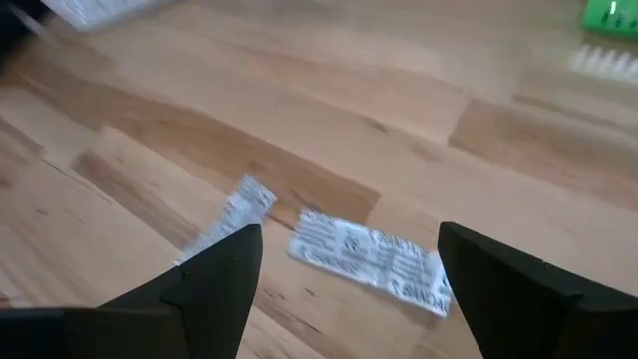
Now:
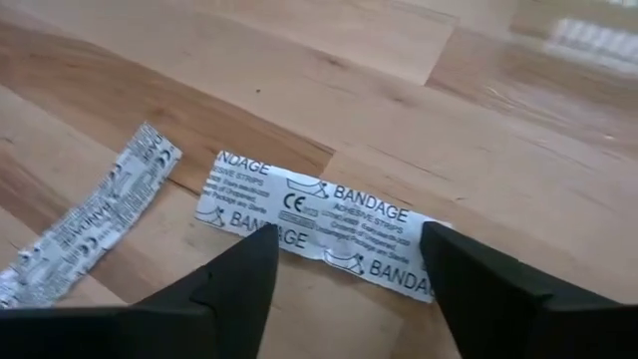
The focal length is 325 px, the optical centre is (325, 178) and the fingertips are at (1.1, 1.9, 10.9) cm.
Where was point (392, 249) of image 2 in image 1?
[418, 277]
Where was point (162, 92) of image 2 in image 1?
[254, 148]
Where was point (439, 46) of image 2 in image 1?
[457, 113]
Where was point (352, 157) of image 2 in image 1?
[394, 198]
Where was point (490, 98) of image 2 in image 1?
[497, 155]
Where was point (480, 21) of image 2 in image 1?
[491, 93]
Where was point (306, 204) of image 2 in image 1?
[359, 246]
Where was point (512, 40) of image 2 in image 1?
[517, 109]
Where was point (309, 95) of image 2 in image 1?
[361, 156]
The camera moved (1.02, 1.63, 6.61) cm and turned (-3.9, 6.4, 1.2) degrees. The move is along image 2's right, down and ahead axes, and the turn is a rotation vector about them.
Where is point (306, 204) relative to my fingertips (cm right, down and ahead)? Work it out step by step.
Match in image 1: (359, 246)
Lens distortion: small
With the camera's turn undone = (359, 246) rotated by (3.9, -6.4, -1.2) degrees = (324, 223)
Shift in y = 223 - 204 = 19 px
Pixels from centre = 223 - 178 = 45 px
Depth = (focal length * move down - pixels from centre * move ahead) / shift = (325 * 1.63 - 45 * 6.61) / 19 = (529.75 - 297.45) / 19 = 232.3 / 19 = 12.2 cm
Right of the camera = (x - centre x) * depth / focal length = (306 - 325) * 12.2 / 325 = -0.7 cm
Down from the camera = (y - centre y) * depth / focal length = (204 - 178) * 12.2 / 325 = 1.0 cm
From the fingertips = (right, down, depth) - fingertips = (-0.7, 1.0, 12.2) - (1.1, 1.9, 10.9) = (-1.8, -0.9, 1.3) cm
Between the fingers? no
